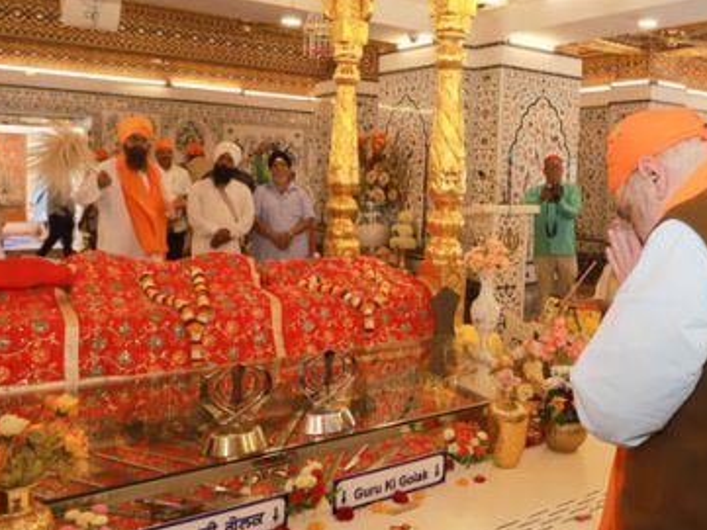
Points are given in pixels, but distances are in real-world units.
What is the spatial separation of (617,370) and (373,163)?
6999mm

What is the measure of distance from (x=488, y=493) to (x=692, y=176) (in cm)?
126

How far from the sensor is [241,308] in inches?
139

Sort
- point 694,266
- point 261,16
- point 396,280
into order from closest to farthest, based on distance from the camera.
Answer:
point 694,266 → point 396,280 → point 261,16

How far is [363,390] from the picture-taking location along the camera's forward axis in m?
2.78

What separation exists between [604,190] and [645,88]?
5.23 ft

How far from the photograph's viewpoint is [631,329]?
1260mm

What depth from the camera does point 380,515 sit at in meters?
2.17

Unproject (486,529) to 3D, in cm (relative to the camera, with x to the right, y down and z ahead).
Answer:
(36, 71, 212)

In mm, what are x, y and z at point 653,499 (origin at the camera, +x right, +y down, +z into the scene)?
(521, 408, 1357)

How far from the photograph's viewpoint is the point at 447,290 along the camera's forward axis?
4184mm

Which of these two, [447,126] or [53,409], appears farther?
[447,126]

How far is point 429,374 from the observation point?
308 centimetres

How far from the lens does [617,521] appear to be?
1.51m

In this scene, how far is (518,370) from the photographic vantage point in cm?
292

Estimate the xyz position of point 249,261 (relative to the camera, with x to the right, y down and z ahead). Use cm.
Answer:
(-52, -2, 388)

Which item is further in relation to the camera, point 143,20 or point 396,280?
point 143,20

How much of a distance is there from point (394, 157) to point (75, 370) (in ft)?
18.1

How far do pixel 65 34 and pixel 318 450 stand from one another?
789cm

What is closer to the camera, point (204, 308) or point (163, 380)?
point (163, 380)

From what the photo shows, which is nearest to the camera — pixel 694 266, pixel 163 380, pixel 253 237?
pixel 694 266

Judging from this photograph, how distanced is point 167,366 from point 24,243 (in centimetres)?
691

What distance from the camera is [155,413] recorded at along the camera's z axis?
2.46 metres
